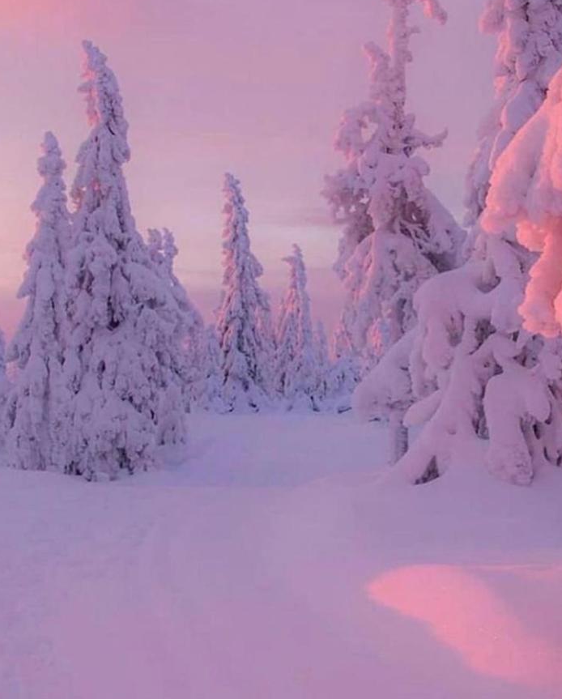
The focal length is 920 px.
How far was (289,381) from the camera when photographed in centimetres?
6450

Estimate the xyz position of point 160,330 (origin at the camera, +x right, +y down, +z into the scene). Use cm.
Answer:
(-403, -67, 3103)

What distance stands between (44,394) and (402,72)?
16260mm

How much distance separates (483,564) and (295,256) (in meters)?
59.8

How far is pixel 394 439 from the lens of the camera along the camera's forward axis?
73.1 feet

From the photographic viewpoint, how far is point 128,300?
3078cm

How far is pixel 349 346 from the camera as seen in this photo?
25.4 metres

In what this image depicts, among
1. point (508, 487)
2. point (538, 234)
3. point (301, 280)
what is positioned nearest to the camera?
point (538, 234)

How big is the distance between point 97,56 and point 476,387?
2020cm

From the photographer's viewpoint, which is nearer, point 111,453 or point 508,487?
point 508,487

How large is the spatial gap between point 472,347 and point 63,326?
18.1m

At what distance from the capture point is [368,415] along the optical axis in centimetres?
1920

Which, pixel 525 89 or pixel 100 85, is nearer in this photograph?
pixel 525 89

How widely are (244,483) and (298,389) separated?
33.5m

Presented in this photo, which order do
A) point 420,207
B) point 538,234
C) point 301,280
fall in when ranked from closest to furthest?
point 538,234 → point 420,207 → point 301,280

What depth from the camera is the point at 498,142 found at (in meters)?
15.3

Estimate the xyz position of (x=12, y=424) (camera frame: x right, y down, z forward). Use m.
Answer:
(-9.17, 2.52, 32.05)

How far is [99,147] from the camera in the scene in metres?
30.5

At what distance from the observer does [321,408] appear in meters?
62.4

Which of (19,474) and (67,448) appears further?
(67,448)

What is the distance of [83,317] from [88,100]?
7314 mm

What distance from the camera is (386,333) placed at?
23.4 metres

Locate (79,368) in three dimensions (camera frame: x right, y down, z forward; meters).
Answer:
(-6.68, 0.60, 30.91)
